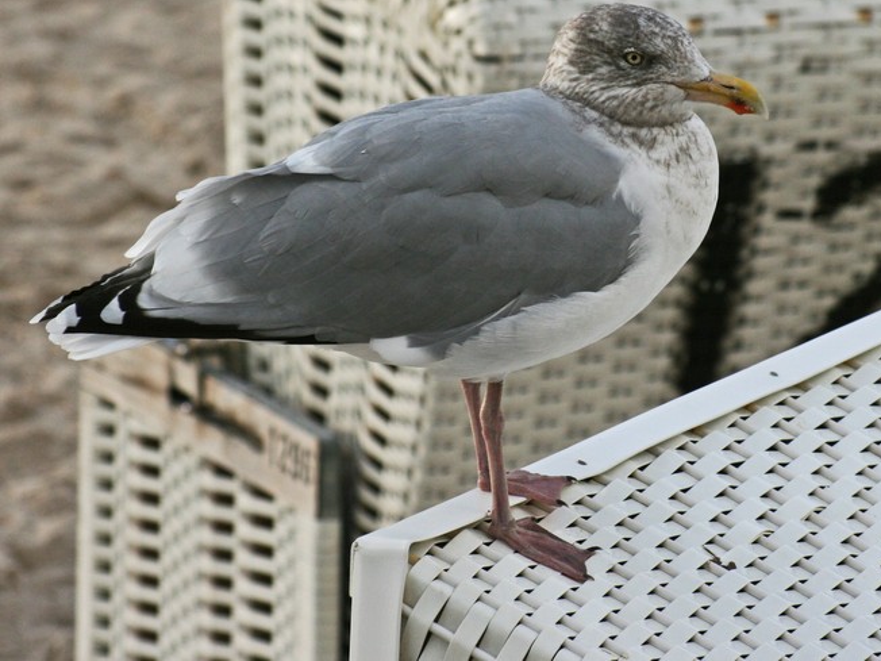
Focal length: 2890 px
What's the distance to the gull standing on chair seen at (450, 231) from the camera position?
183.4 cm
